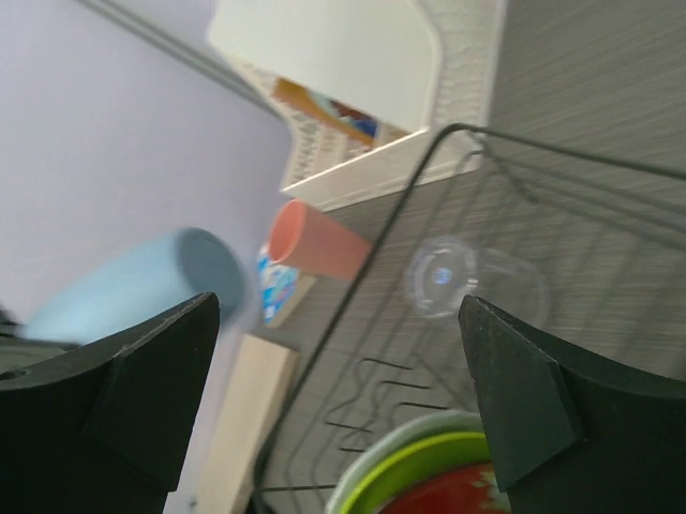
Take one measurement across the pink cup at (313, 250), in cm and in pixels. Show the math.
Actual size ≈ 7.5 cm
Opposite edges: (302, 270), (331, 219)
Size in pixels = √((331 − 302)² + (270 − 219)²) = 59 px
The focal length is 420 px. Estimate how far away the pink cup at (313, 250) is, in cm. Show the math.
Distance = focal length × actual size ÷ size in pixels = 420 × 7.5 ÷ 59 = 53.4 cm
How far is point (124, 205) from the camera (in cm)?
72.3
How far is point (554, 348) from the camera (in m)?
0.10
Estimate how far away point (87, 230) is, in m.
0.69
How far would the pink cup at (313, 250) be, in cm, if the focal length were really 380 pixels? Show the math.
Distance = focal length × actual size ÷ size in pixels = 380 × 7.5 ÷ 59 = 48.3 cm
